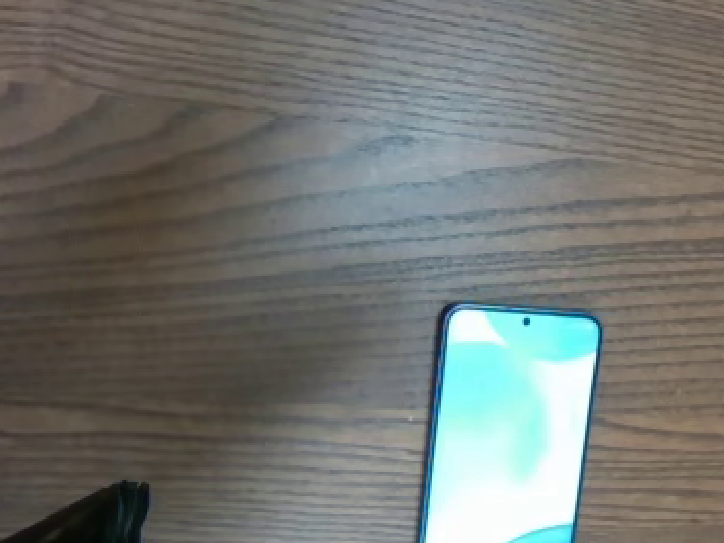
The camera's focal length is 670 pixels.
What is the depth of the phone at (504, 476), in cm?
32.4
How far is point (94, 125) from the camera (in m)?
0.250
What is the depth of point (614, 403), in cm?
32.3
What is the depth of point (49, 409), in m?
0.260
